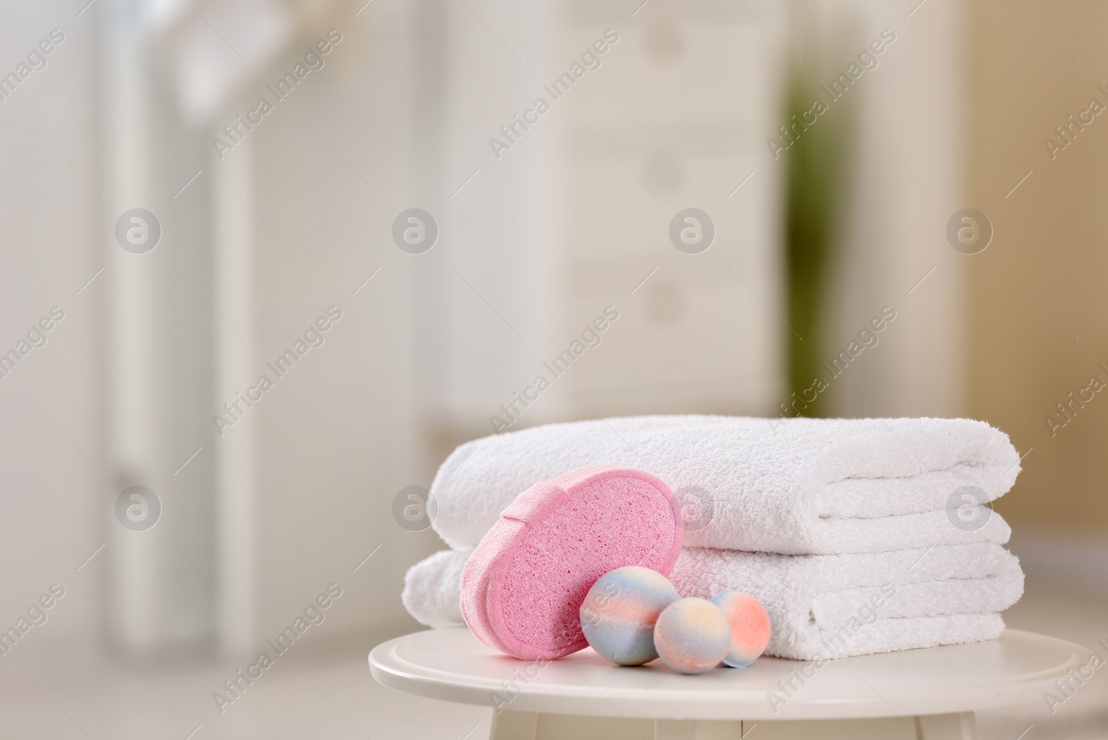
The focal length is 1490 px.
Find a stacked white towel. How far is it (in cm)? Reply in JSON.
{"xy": [780, 519], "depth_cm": 79.3}
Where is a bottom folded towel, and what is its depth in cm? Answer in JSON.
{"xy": [814, 596], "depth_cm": 80.5}
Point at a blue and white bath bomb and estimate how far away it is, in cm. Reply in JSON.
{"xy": [625, 614], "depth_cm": 76.3}
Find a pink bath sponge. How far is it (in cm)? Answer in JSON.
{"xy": [565, 556], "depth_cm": 79.1}
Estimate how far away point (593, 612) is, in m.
0.772
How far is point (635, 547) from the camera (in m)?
0.808
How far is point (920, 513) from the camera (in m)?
0.865
